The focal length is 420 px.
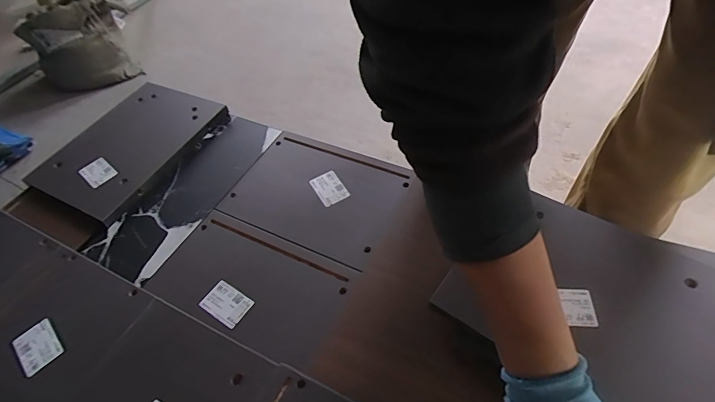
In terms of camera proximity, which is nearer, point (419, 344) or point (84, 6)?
point (419, 344)

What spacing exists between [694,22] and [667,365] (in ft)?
1.218

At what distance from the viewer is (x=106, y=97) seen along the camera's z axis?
157.1cm

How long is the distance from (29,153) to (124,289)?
116.9 centimetres

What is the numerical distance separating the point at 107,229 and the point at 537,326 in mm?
585

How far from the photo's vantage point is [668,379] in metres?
0.383

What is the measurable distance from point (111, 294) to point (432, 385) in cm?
40.4

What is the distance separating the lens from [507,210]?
0.942 ft

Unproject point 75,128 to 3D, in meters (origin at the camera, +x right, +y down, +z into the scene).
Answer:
(-1.019, -0.264, 1.502)

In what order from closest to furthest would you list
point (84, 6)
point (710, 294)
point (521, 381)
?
point (521, 381) → point (710, 294) → point (84, 6)

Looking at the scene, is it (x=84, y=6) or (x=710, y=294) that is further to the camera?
(x=84, y=6)

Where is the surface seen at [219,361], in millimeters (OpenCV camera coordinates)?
(-151, 176, 454)

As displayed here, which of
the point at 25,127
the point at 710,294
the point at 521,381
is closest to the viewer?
the point at 521,381

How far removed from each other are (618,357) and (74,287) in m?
0.639

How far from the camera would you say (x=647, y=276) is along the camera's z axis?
44.6 centimetres

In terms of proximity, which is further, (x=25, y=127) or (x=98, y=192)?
(x=25, y=127)

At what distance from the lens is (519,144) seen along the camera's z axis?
10.62 inches

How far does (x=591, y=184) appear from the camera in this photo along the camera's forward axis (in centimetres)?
73.6

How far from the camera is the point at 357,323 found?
1.581 ft

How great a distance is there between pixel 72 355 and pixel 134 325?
7.2 centimetres

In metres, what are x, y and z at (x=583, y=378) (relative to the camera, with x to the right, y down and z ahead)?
(0.175, 0.137, 0.322)

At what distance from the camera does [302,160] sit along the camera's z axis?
681 millimetres

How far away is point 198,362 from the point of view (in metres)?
0.456
